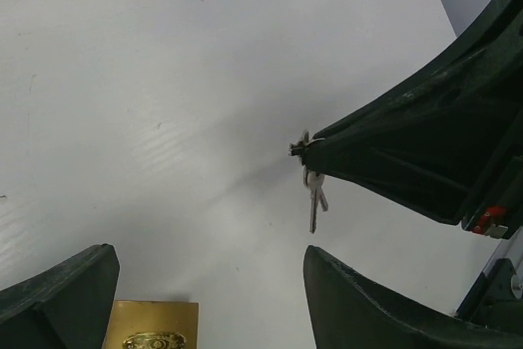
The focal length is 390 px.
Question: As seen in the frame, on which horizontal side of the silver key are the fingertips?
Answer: left

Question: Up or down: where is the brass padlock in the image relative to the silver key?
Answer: down

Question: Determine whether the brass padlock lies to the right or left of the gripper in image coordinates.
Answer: left

